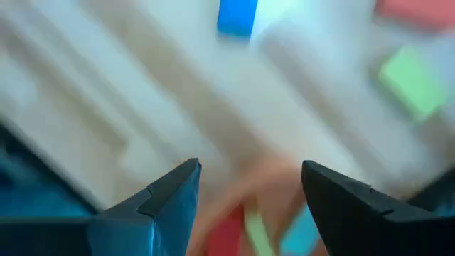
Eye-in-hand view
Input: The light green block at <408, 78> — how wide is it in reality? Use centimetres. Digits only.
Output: 3.6
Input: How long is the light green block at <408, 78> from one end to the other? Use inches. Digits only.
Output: 2.5
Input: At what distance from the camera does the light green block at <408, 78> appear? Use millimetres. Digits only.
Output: 201
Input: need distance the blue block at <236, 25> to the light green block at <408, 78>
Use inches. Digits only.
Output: 6.2
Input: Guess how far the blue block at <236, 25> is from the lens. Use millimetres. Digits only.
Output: 191
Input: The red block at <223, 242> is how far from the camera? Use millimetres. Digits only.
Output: 227
